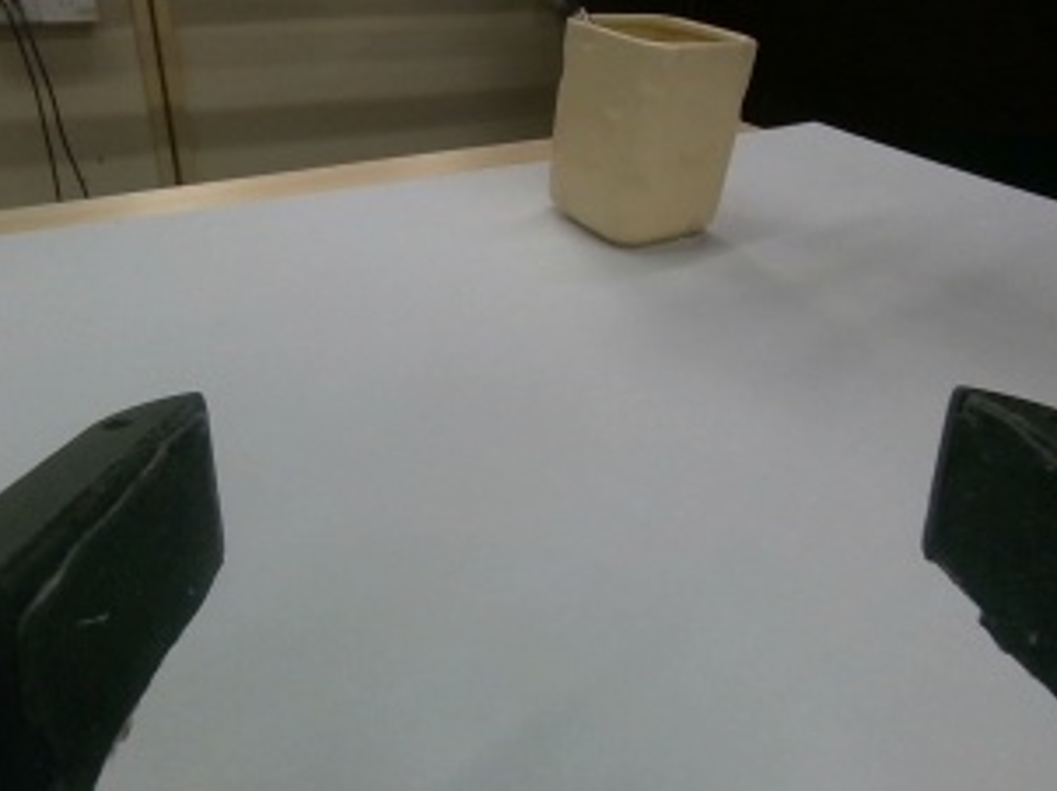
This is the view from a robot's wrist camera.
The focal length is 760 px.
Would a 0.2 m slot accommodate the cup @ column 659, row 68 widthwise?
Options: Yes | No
Yes
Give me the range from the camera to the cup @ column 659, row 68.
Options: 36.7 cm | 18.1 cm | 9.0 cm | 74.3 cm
36.7 cm
